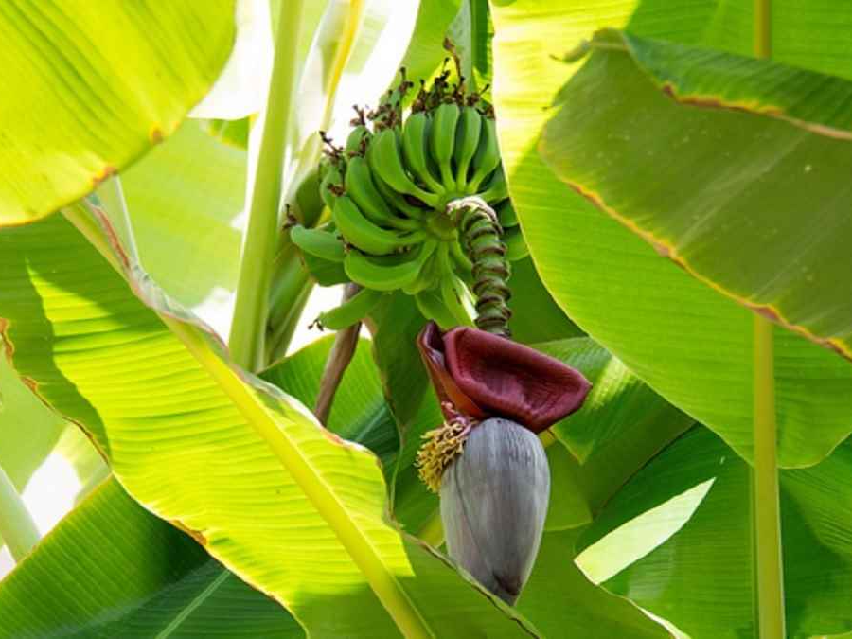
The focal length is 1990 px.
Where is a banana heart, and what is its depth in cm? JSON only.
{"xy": [492, 448], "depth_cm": 186.4}
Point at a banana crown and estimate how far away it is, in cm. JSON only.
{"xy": [417, 200], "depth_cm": 238.6}
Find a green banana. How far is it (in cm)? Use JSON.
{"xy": [368, 230], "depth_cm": 235.1}
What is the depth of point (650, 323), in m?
2.156
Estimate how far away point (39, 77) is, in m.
1.899
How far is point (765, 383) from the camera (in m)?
2.171
